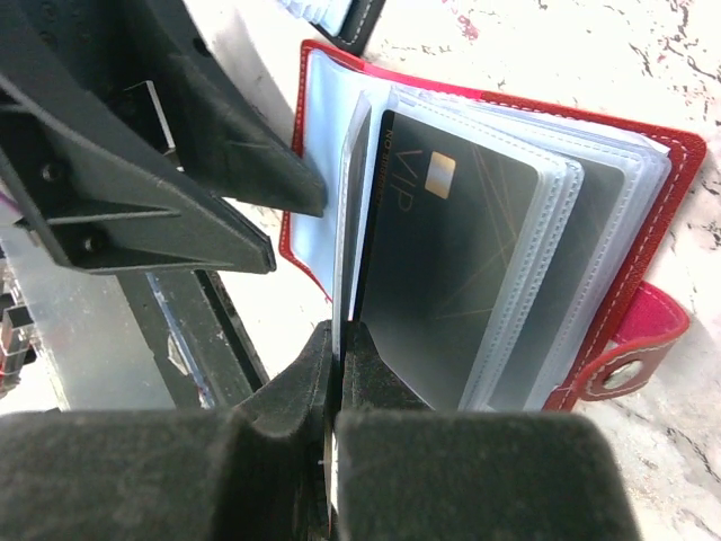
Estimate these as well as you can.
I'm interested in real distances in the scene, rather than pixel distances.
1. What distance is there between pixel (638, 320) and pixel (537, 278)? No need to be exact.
4 cm
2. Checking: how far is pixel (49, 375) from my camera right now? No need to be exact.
70 cm
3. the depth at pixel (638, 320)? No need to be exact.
13 cm
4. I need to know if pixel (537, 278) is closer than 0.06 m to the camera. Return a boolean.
False
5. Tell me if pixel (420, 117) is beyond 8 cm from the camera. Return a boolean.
True
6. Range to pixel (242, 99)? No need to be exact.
18 cm
